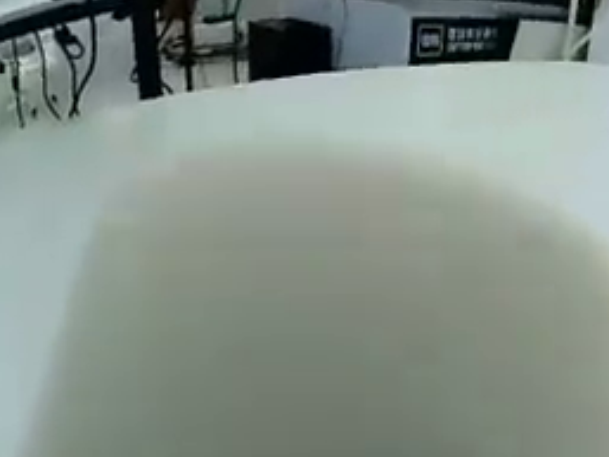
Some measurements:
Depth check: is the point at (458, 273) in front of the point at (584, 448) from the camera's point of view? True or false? False.
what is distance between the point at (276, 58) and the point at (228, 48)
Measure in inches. 73.9 inches.
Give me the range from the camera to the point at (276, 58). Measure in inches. 87.8 inches.
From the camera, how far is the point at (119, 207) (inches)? 11.6 inches.
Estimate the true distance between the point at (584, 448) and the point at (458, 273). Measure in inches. 4.2 inches.
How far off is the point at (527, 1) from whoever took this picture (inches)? 75.2 inches.
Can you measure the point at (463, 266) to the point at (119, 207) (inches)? 8.0 inches.
